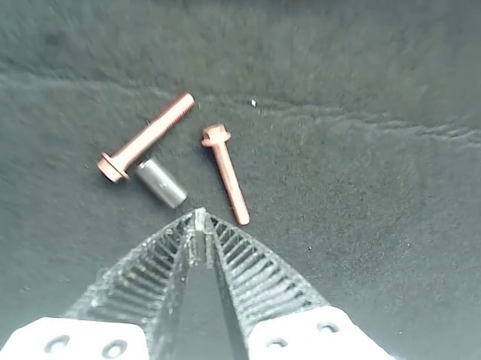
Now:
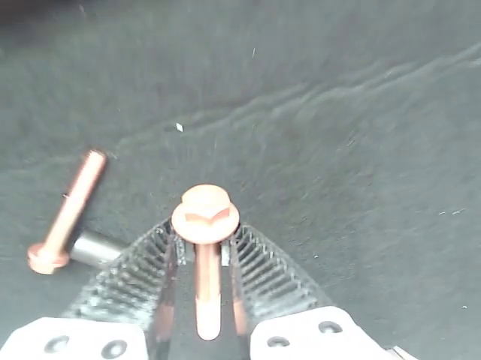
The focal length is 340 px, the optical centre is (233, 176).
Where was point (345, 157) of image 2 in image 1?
[351, 172]
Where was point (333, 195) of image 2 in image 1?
[336, 199]
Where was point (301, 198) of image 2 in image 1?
[314, 193]
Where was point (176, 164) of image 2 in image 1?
[239, 130]
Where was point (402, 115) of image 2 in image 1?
[392, 156]
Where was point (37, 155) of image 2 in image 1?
[141, 80]
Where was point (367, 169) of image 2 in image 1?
[362, 187]
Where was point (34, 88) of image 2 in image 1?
[163, 29]
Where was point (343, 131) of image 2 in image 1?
[355, 152]
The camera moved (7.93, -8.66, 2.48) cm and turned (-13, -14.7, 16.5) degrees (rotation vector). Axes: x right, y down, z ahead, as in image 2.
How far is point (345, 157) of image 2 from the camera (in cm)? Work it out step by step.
Same point in image 1: (351, 172)
Lens distortion: small
Without the rotation = (351, 172) rotated by (13, 14.7, -16.5) degrees = (448, 33)
Disparity in y = 33 − 157 = -124 px
Pixels from centre = 33 − 176 = -143 px
Depth = (focal length × move down − pixels from centre × move ahead) / disparity = (340 × (-8.66) − (-143) × 2.48) / (-124) = (-2944.4 − (-354.64)) / (-124) = -2589.76 / (-124) = 20.9 cm
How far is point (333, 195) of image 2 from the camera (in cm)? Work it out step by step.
Same point in image 1: (336, 199)
Lens distortion: small
Without the rotation = (336, 199) rotated by (13, 14.7, -16.5) degrees = (435, 71)
Disparity in y = 71 − 195 = -124 px
Pixels from centre = 71 − 176 = -105 px
Depth = (focal length × move down − pixels from centre × move ahead) / disparity = (340 × (-8.66) − (-105) × 2.48) / (-124) = (-2944.4 − (-260.4)) / (-124) = -2684 / (-124) = 21.6 cm
